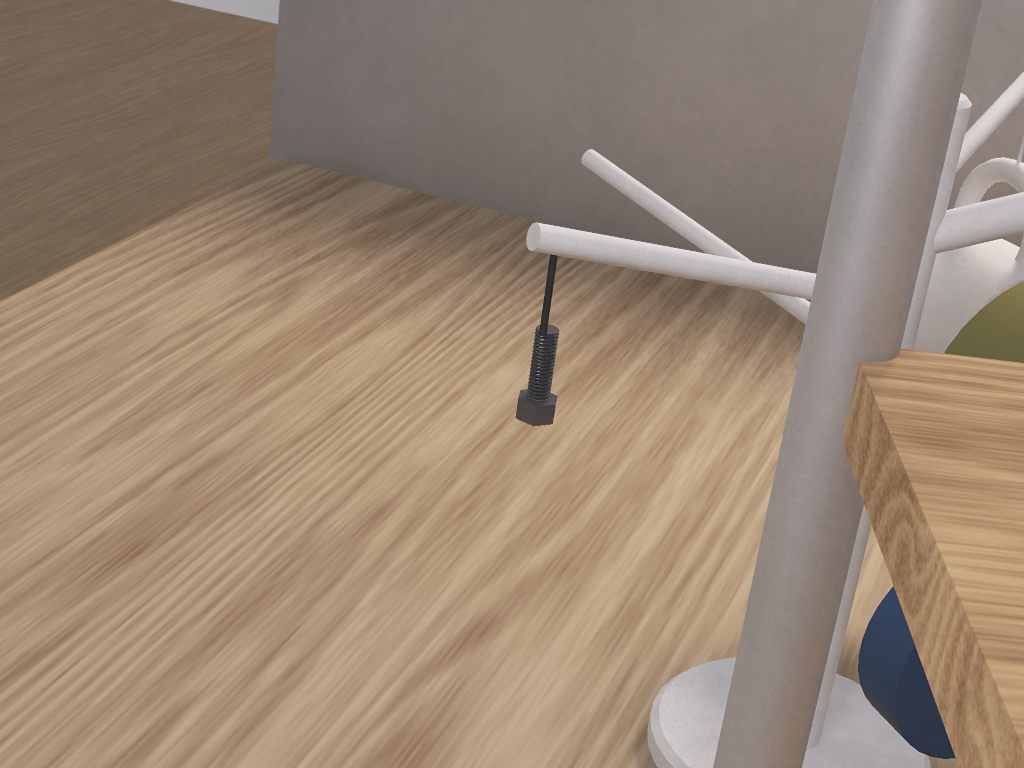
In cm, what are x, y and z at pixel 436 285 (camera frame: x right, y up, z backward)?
(-4.8, 6.3, -111.5)

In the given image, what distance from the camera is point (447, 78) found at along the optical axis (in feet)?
4.067

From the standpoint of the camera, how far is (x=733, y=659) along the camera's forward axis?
2.402ft

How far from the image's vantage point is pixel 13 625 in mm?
714

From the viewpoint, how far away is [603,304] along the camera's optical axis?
3.678ft

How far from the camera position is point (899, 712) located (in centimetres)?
49.5

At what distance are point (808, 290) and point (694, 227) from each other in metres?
0.093

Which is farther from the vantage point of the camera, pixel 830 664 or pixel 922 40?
pixel 830 664

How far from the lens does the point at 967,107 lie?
57.6 centimetres

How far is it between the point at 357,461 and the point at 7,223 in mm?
2772

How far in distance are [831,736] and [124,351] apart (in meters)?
0.467

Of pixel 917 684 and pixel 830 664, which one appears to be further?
pixel 830 664

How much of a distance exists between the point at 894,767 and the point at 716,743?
0.228 feet

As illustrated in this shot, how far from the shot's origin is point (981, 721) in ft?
0.801

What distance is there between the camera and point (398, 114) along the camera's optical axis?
4.145 feet

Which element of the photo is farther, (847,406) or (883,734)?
(883,734)

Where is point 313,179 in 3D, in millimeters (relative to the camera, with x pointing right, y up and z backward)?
(-145, 150, -1276)

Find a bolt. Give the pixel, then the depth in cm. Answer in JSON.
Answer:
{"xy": [538, 394], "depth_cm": 57.0}
